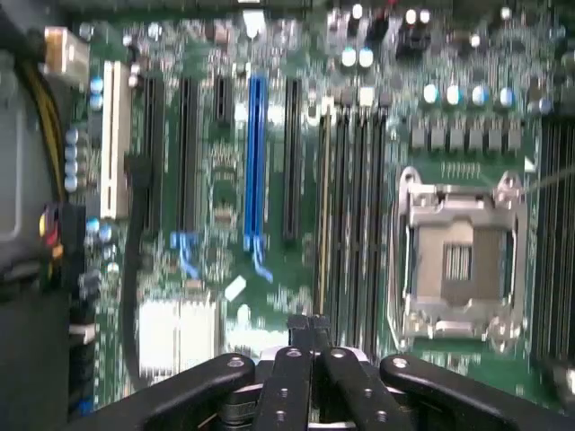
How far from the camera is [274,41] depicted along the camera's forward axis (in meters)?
0.207

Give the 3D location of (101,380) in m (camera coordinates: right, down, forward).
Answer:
(-0.115, 0.099, 0.216)

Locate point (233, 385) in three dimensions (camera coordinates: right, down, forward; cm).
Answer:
(-1.4, 4.4, 9.3)

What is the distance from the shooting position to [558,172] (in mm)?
197

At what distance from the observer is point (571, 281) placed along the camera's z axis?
0.651 ft

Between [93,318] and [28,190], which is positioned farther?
[93,318]

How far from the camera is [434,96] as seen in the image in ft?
0.642

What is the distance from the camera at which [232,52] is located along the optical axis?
0.208 m

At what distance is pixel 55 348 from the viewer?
182 millimetres

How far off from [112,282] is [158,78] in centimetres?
12.6

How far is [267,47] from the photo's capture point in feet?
0.679

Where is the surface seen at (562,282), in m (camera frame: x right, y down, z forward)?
(0.154, 0.035, 0.195)

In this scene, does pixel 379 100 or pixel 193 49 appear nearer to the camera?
pixel 379 100

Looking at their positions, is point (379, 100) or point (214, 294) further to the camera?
point (214, 294)

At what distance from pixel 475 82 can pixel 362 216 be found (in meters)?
0.101

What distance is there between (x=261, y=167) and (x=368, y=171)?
0.061 meters

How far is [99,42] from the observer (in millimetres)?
212

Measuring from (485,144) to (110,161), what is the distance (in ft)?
0.698

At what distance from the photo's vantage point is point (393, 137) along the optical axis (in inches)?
8.00

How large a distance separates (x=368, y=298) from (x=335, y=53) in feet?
0.471

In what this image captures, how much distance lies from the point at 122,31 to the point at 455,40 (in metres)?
0.196
